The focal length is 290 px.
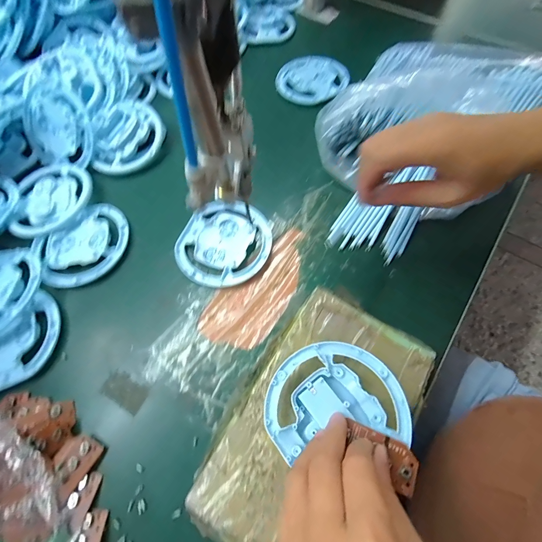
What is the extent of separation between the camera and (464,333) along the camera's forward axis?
1.046 metres

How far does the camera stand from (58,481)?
0.228 m

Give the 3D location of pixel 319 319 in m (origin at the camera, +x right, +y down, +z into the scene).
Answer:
(0.045, 0.045, 0.270)

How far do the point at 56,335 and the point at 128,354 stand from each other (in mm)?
76

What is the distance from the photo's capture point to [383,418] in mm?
220

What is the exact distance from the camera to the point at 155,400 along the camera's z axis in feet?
0.868

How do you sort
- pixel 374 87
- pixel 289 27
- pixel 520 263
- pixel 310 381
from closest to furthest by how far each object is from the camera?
pixel 310 381 → pixel 374 87 → pixel 289 27 → pixel 520 263

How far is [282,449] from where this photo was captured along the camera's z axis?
0.210m

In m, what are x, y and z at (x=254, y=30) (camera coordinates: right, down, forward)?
(-0.027, -0.397, 0.480)

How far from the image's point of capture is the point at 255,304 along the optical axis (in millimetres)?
302

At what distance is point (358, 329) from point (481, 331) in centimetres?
104.8

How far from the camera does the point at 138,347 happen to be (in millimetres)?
289

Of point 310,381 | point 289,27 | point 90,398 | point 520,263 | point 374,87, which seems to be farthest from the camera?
point 520,263

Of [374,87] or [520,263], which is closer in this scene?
[374,87]

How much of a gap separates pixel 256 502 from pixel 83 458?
149mm

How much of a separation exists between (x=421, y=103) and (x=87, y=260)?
1.314ft

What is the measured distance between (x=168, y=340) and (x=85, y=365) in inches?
3.16

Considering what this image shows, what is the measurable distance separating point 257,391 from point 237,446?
4.3 centimetres

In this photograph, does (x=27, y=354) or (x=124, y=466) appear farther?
(x=27, y=354)

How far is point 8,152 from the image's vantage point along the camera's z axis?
374mm

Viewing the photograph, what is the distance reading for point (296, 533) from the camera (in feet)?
0.490

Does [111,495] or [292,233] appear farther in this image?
[292,233]

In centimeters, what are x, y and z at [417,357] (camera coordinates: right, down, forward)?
(12.8, 7.5, 25.2)
